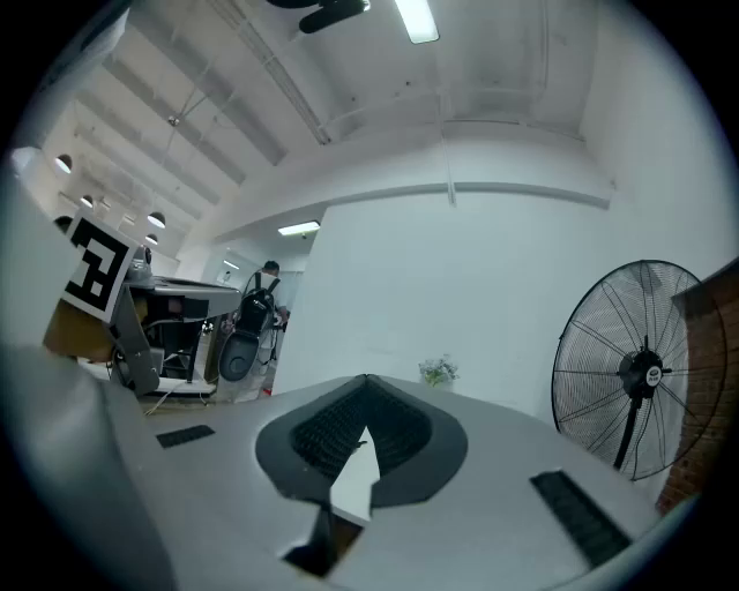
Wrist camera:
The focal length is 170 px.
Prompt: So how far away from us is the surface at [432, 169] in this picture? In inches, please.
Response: About 43.8 in.

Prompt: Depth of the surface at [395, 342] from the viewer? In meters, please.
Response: I'd estimate 0.872 m.

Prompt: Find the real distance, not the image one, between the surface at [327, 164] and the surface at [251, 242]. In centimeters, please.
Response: Straight line: 308.9 cm.

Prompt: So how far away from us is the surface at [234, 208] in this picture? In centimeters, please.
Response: The depth is 277.2 cm.

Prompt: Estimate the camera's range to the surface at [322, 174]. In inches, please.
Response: It's about 66.7 in away.

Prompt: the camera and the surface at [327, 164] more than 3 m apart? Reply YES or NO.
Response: NO

